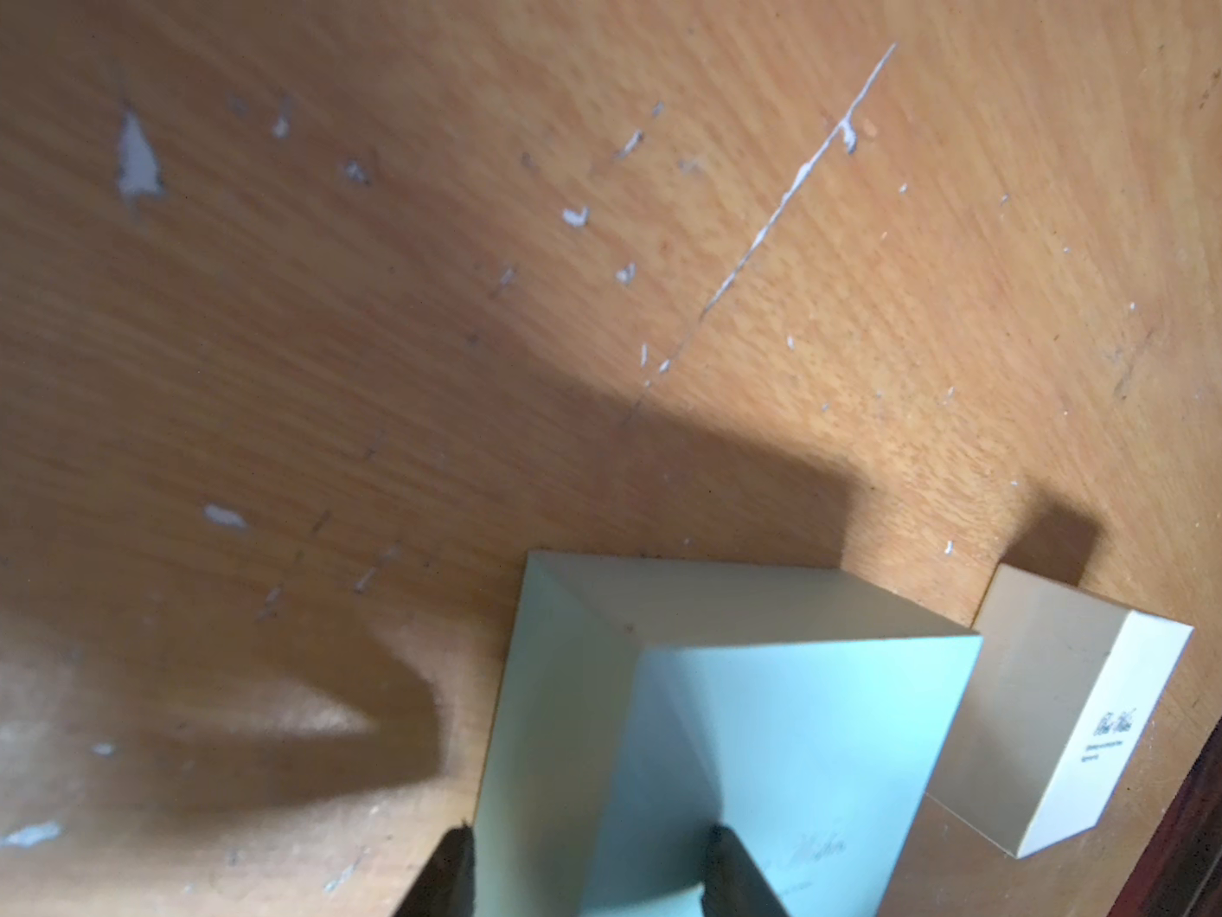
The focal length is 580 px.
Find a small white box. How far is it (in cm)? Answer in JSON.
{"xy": [1077, 661], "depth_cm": 17.9}
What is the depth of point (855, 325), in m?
0.127
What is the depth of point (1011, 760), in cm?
18.9
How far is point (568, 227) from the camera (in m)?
0.089
